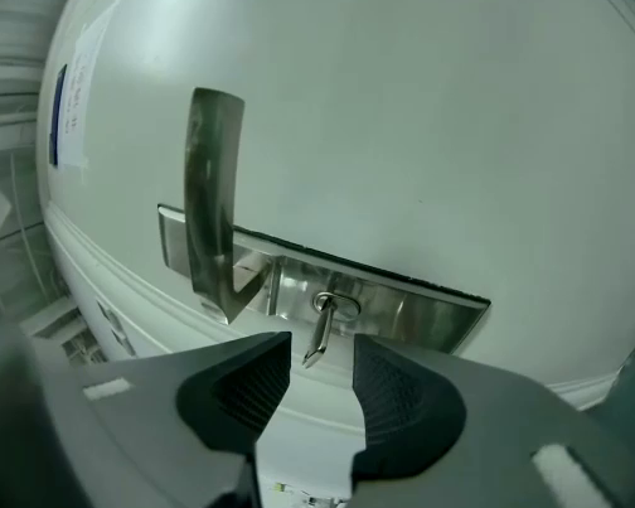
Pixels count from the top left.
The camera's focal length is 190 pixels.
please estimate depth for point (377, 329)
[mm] 147
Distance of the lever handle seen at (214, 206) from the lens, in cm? 7.9
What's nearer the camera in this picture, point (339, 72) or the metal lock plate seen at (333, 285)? point (339, 72)
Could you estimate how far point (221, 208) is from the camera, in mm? 83
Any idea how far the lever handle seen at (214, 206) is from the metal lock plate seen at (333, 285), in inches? 3.7
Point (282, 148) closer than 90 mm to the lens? No.
